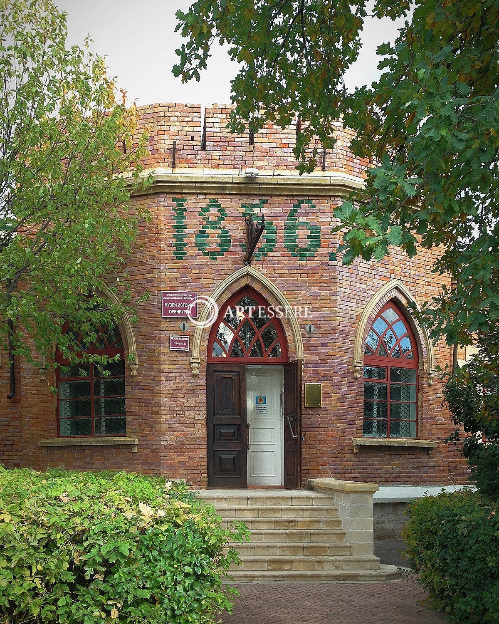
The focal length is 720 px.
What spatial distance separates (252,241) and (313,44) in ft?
13.3

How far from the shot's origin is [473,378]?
10.3m

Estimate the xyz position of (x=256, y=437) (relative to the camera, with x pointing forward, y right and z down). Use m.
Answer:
(13.73, 0.14, 2.38)

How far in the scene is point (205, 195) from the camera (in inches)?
513

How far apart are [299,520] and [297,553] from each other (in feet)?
2.27

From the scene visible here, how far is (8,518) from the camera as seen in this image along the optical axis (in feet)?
15.9

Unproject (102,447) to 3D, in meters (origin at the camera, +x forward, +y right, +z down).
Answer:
(13.02, -2.64, 2.44)

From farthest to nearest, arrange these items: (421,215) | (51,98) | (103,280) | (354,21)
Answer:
(103,280) → (51,98) → (354,21) → (421,215)

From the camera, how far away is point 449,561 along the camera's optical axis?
707cm

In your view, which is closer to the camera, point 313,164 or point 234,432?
point 313,164

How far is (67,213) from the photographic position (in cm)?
1114

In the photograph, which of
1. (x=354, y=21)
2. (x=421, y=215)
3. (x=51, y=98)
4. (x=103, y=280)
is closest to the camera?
(x=421, y=215)

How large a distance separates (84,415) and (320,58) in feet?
25.9

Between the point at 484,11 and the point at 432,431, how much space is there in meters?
9.21

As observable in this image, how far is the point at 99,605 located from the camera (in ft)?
16.0

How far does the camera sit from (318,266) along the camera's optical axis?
1305cm

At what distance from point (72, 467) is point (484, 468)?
23.7ft

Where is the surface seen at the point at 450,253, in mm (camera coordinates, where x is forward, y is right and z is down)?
(8039, 2237, -650)

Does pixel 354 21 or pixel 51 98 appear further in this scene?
pixel 51 98

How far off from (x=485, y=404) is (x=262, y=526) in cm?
416

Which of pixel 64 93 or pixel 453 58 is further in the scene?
pixel 64 93

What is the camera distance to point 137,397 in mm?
12812

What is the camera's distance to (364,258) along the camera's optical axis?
16.5ft
